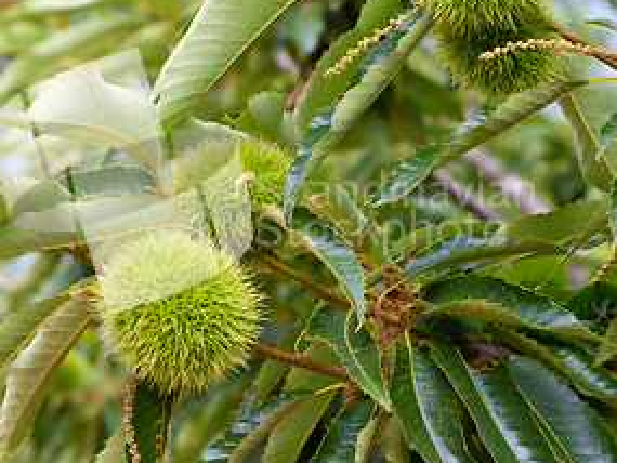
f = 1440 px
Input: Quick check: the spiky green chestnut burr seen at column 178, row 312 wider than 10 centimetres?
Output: No.
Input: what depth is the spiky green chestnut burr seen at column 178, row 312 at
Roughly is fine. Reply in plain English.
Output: The depth is 57 centimetres.
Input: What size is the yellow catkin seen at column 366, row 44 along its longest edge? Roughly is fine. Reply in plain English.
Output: 4 centimetres end to end.
